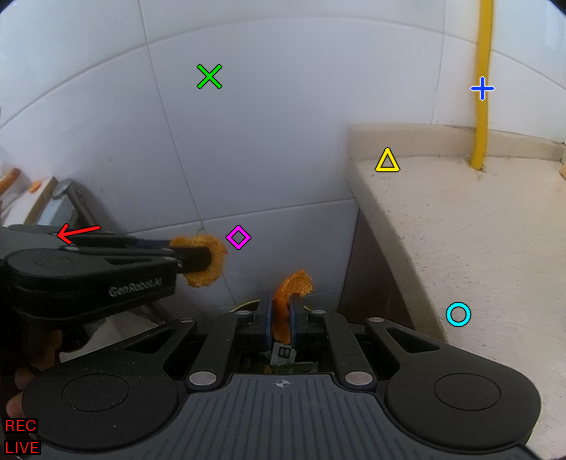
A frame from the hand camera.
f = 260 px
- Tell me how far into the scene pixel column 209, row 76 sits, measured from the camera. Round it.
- about 22cm
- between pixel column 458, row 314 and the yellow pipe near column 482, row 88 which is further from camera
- the yellow pipe near column 482, row 88
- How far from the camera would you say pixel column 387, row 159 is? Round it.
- about 30cm
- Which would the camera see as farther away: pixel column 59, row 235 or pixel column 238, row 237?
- pixel column 238, row 237
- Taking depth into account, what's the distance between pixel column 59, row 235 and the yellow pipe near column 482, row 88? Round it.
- about 45cm
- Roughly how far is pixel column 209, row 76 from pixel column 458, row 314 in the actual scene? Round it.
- about 31cm
